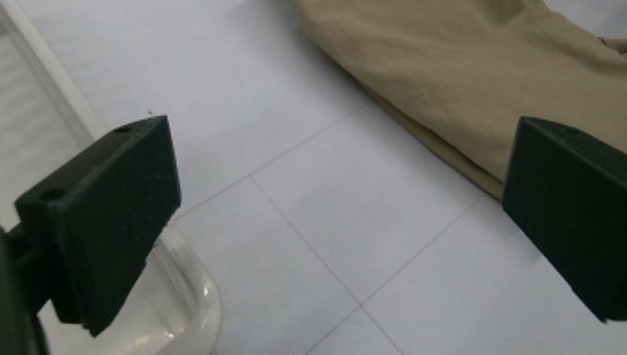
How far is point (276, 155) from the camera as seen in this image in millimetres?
232

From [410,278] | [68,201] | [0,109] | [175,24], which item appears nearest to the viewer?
[68,201]

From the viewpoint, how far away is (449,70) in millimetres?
229

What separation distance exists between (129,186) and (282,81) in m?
0.198

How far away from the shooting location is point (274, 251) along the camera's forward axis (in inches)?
7.84

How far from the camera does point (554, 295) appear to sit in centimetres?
20.2

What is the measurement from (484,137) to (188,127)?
16.7 centimetres

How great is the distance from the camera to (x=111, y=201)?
0.242ft

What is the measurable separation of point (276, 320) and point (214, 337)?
83 millimetres

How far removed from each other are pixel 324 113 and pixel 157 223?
174 mm

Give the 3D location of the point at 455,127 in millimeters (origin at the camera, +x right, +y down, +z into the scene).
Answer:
(77, -27, 218)

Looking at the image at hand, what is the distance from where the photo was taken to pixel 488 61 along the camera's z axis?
24.8 cm

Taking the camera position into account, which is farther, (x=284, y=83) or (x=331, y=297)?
(x=284, y=83)

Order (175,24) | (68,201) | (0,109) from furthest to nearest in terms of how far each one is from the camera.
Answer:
1. (175,24)
2. (0,109)
3. (68,201)

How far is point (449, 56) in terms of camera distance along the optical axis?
0.792 ft

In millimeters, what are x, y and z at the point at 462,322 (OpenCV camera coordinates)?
(71, 69, 189)

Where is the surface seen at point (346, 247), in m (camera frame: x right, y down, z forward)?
(0.017, 0.036, 0.204)

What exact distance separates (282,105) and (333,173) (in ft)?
0.194

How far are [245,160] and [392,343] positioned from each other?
4.80 inches

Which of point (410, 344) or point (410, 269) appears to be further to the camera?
point (410, 269)

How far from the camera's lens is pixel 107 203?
0.072 metres

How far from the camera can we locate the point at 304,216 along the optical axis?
0.695 ft

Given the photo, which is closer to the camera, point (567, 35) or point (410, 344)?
point (410, 344)
